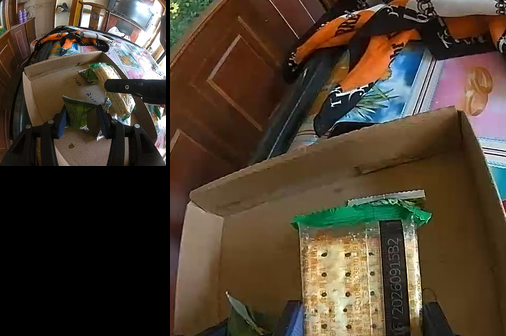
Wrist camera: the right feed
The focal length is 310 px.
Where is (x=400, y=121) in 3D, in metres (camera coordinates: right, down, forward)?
(0.033, -0.026, 0.167)

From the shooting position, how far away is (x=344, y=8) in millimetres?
330

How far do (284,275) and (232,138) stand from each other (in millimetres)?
920

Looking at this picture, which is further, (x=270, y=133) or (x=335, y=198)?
(x=270, y=133)

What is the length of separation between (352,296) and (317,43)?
0.902ft

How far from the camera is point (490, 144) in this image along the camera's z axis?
0.618ft

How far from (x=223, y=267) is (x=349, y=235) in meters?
0.148

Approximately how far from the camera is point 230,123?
1.025 metres

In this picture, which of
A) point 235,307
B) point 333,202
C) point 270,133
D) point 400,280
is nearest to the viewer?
point 400,280

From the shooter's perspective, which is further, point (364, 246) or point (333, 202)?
point (333, 202)

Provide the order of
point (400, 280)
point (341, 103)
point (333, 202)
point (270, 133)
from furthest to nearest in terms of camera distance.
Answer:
point (270, 133)
point (341, 103)
point (333, 202)
point (400, 280)

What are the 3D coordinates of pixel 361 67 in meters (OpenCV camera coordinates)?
(0.020, -0.088, 0.263)

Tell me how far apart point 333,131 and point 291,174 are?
0.197 feet

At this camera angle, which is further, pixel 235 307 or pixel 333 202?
pixel 333 202

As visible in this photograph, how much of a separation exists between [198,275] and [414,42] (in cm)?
27.4

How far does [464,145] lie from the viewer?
172 mm

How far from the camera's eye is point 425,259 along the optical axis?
6.28 inches

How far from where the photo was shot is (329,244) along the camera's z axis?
0.118 meters

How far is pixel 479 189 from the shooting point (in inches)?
6.17

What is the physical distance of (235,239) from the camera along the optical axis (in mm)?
228

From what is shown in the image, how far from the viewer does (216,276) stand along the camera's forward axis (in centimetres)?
21.8

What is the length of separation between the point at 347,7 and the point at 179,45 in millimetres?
752

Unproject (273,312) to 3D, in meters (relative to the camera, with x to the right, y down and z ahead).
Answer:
(-0.043, 0.091, 0.183)
